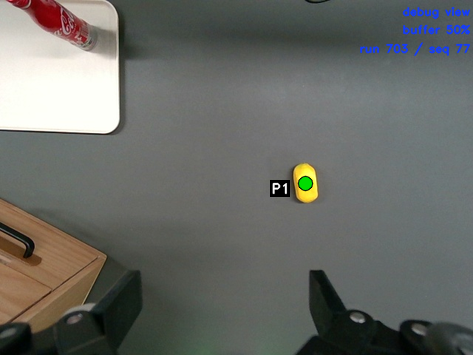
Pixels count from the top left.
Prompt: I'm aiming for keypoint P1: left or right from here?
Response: I'd say right.

